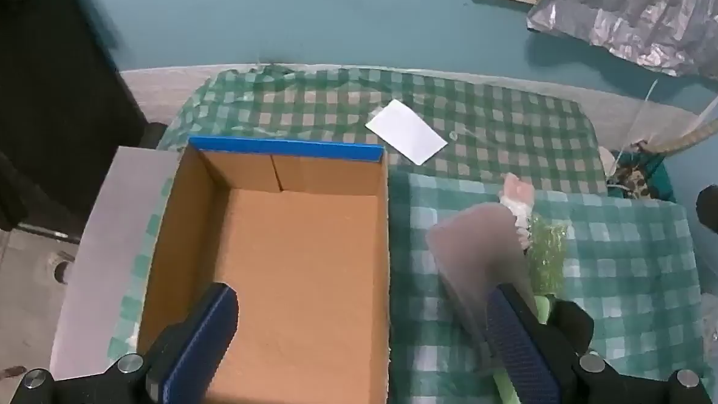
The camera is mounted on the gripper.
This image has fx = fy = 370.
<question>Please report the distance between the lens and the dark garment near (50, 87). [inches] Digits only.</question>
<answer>26.3</answer>
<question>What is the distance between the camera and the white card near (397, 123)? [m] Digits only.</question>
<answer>0.963</answer>
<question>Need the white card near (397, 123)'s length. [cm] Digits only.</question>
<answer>18.2</answer>
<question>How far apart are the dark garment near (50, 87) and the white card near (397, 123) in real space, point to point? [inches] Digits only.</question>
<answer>36.5</answer>
